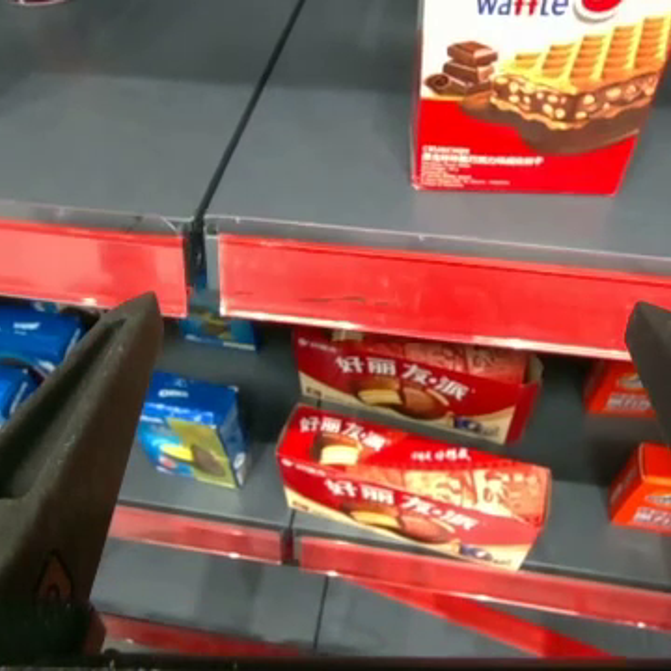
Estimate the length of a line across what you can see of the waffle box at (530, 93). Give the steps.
Actual span: about 9.8 cm
Opposite edges: (419, 90), (653, 98)
Span in pixels = sqrt((653 - 419)^2 + (98 - 90)^2) = 234 px
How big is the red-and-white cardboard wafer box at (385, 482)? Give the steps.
Actual span: about 23.3 cm
Opposite edges: (278, 454), (543, 523)
Span in pixels = sqrt((543 - 278)^2 + (523 - 454)^2) = 274 px
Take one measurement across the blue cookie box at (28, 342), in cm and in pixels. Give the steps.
Actual span: about 5.3 cm
Opposite edges: (22, 362), (38, 312)
Span in pixels = sqrt((38 - 22)^2 + (362 - 312)^2) = 52 px
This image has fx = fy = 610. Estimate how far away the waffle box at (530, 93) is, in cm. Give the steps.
Distance from the camera = focal length * actual span / span in pixels = 610 * 9.8 / 234 = 25.5 cm
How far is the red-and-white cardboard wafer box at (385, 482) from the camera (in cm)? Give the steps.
Distance from the camera = focal length * actual span / span in pixels = 610 * 23.3 / 274 = 51.9 cm
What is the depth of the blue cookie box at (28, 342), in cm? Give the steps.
Distance from the camera = focal length * actual span / span in pixels = 610 * 5.3 / 52 = 62.2 cm
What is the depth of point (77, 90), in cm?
37.0
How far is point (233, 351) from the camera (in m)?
0.727
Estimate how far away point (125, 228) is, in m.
0.298
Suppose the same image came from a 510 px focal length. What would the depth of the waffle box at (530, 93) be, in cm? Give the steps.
Distance from the camera = focal length * actual span / span in pixels = 510 * 9.8 / 234 = 21.4 cm
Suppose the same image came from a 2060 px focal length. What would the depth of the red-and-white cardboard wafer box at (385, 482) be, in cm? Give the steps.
Distance from the camera = focal length * actual span / span in pixels = 2060 * 23.3 / 274 = 175.2 cm
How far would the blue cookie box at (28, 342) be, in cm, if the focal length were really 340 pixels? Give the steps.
Distance from the camera = focal length * actual span / span in pixels = 340 * 5.3 / 52 = 34.7 cm
